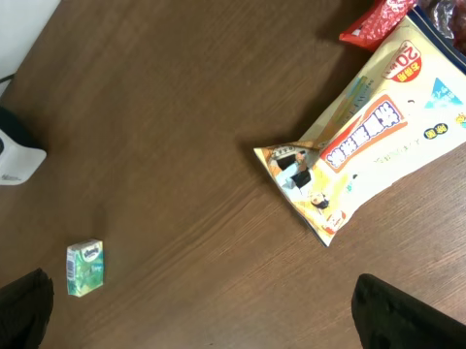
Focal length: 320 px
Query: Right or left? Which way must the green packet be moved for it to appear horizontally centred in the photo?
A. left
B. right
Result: B. right
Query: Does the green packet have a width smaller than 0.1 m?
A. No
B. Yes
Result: B. Yes
